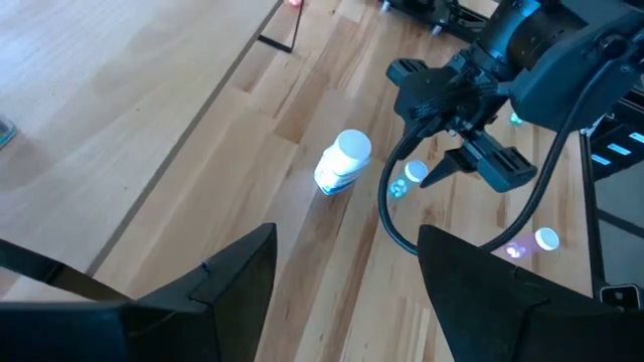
The distance from the fingertips to the white bottle at (345, 156) is 23.6 centimetres.
The approach-axis offset between the TCP and the white cap at (546, 236) is 24.6 centimetres.
From the hand's current position, the pink bottle at (528, 244) is to the right.
To line the gripper up with the pink bottle at (528, 244) in its own frame, it must move 15.4 centimetres down.
The lateral offset of the white cap at (546, 236) from the gripper fingertips is 25.5 centimetres right.
The pink bottle at (528, 244) is at a depth of 40.5 centimetres.
